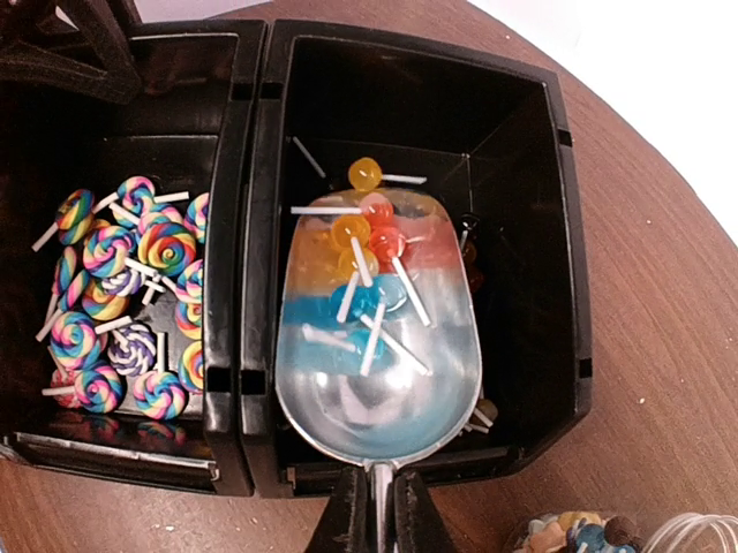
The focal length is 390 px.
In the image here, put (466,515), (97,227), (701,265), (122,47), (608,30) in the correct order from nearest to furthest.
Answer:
(122,47), (97,227), (466,515), (701,265), (608,30)

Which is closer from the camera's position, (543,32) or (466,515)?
(466,515)

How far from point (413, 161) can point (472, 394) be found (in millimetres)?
132

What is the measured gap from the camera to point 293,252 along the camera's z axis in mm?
127

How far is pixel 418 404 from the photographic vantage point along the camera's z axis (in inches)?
4.00

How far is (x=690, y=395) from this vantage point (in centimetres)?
23.0

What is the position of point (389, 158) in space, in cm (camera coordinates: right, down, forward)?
(0.7, -5.9, 19.4)

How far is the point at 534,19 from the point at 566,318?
1.720 feet

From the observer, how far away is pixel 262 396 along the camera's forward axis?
10.2 cm

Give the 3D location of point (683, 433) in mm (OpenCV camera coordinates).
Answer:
(233, 121, 214)

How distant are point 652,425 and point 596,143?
0.285 meters

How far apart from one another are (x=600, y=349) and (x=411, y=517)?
0.228 m

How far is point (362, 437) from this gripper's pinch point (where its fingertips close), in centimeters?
1.4

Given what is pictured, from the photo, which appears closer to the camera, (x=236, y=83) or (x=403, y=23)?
(x=236, y=83)

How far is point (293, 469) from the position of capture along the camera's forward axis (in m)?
0.125

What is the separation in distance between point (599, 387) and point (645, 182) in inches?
9.76

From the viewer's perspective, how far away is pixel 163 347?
0.161 metres

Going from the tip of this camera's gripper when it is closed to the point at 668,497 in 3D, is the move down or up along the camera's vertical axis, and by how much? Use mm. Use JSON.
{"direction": "down", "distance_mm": 104}

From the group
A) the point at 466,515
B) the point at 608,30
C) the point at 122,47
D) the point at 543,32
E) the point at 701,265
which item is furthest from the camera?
the point at 543,32

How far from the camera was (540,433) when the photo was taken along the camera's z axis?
0.453 ft

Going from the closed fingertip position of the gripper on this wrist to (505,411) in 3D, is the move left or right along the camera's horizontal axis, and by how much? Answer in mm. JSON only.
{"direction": "right", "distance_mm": 57}

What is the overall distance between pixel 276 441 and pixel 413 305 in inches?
2.34

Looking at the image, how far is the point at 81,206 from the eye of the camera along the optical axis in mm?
143

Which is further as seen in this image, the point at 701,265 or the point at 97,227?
the point at 701,265

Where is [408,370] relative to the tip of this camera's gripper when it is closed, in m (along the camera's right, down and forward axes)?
(0.008, -0.027, 0.017)

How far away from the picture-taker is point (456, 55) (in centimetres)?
13.2

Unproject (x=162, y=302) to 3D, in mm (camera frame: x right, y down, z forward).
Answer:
(-99, 13, 164)
